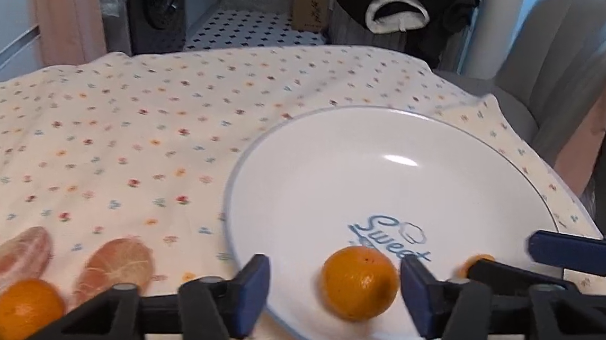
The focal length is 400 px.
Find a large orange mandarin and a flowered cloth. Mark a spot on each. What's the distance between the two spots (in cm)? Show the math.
Large orange mandarin: at (359, 280), depth: about 19.0 cm
Flowered cloth: at (100, 152), depth: about 28.0 cm
Difference across the image: about 21.4 cm
Depth difference = 28.0 - 19.0 = 9.0 cm
Straight-line distance = sqrt(difference across the image^2 + depth difference^2) = sqrt(21.4^2 + 9.0^2) = 23.2 cm
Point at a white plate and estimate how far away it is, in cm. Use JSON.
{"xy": [398, 182], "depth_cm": 28.9}
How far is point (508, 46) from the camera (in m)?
1.15
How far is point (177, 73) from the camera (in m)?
0.39
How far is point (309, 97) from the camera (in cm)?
37.3
